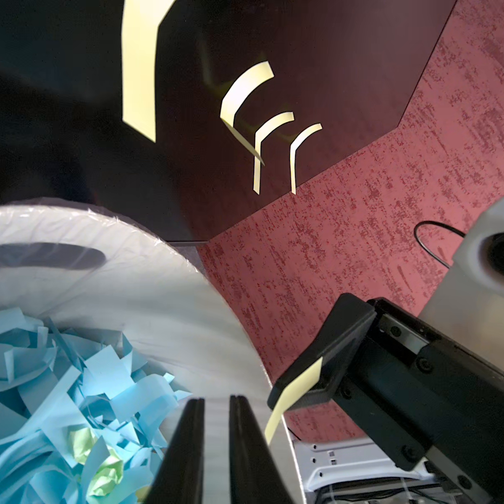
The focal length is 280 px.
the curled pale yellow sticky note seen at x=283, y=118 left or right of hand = right
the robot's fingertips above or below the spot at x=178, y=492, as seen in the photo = above
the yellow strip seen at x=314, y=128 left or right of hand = right
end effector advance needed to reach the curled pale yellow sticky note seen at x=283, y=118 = 19.1 cm
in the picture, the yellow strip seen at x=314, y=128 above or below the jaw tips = above
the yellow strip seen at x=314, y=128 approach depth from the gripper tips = 23.8 cm
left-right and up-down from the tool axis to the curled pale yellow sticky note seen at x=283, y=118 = 5.4 cm to the right, 7.3 cm up
